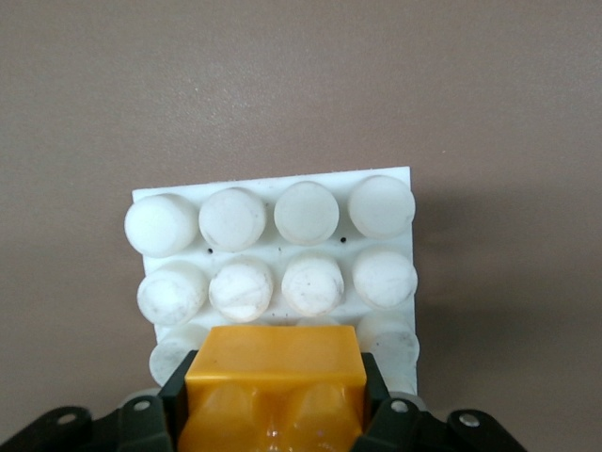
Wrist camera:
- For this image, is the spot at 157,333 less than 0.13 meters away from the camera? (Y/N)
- N
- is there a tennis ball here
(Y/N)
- N
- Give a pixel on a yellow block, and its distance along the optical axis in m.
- 275,386, 0.122 meters
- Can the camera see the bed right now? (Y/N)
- N
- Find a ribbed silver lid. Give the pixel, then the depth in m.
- I can't answer that: there isn't a ribbed silver lid in the photo.
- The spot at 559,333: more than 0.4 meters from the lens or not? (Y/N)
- N
